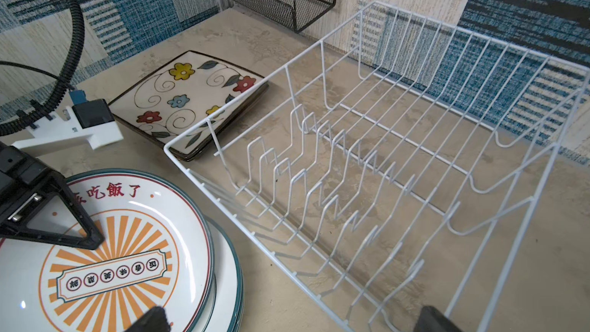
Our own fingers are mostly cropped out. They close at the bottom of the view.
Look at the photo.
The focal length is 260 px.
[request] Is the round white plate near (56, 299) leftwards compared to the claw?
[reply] Yep.
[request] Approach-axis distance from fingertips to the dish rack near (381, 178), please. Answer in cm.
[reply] It's 28.9cm.
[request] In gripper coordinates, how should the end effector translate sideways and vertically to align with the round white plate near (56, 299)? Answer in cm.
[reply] The gripper should go 23.0cm to the left and 12.6cm down.
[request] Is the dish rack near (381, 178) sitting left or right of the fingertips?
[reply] right
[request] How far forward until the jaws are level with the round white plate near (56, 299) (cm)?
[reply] 11.6cm from the fingertips.
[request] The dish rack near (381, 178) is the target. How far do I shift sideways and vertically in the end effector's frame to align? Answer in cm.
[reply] The alignment correction needed for the dish rack near (381, 178) in the end effector's frame is 14.1cm to the right and 9.1cm down.
